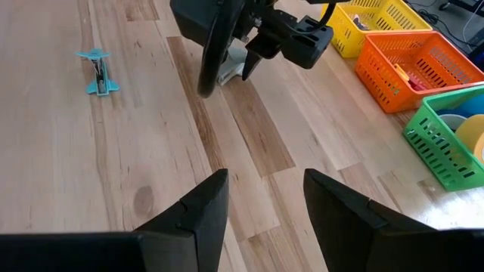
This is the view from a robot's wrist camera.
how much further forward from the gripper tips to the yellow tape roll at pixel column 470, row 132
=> 5.6 in ahead.
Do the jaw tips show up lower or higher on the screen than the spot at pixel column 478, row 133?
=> In the frame, the jaw tips appear lower than the spot at pixel column 478, row 133.
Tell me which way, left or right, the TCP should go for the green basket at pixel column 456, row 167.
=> I'd say right.
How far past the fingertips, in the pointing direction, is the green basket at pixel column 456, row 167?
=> Estimated 5.6 in.
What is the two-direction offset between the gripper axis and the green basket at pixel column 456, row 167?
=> In the end effector's frame, pointing the fingers straight at the green basket at pixel column 456, row 167 calls for a shift of 8.6 in right and 2.8 in down.
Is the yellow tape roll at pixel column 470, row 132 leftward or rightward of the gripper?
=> It's right for the yellow tape roll at pixel column 470, row 132.
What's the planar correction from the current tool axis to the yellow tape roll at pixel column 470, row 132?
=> To line the gripper up with the yellow tape roll at pixel column 470, row 132 in its own frame, it should move 8.7 in right and 1.2 in down.
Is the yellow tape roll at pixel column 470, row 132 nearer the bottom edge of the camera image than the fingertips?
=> No.
